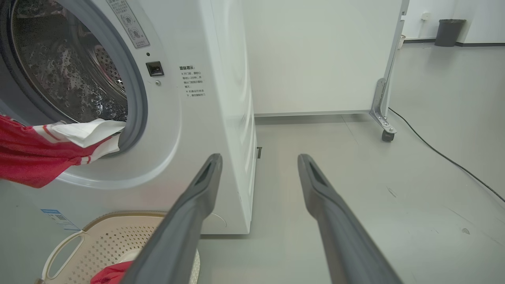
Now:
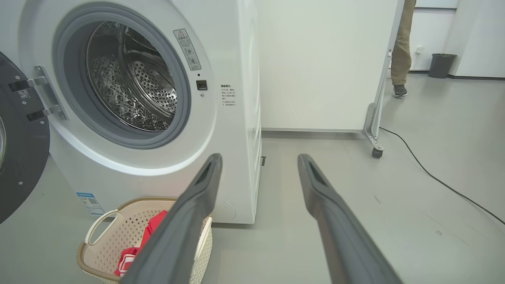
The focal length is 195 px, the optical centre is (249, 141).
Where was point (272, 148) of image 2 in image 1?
[269, 136]
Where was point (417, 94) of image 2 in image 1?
[423, 66]
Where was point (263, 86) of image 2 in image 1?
[254, 65]
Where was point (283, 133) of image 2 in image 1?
[280, 118]
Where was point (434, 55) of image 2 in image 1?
[441, 21]
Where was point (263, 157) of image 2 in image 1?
[259, 148]
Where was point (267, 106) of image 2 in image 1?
[260, 89]
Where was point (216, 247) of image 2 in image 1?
[206, 264]
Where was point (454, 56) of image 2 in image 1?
[463, 22]
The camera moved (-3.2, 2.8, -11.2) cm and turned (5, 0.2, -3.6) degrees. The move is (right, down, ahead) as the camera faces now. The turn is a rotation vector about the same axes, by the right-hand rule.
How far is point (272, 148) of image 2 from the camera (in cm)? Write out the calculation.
Same point in image 1: (269, 136)
Lens distortion: small
With the camera's turn undone = (269, 136) rotated by (-5, -0.2, 3.6) degrees = (268, 154)
Parallax in y = 154 - 148 = 6 px, too small to triangulate
Depth ≈ 102.5 cm
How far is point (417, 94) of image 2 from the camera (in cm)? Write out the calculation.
Same point in image 1: (423, 66)
Lens distortion: too large to triangulate
Depth ≈ 172.3 cm
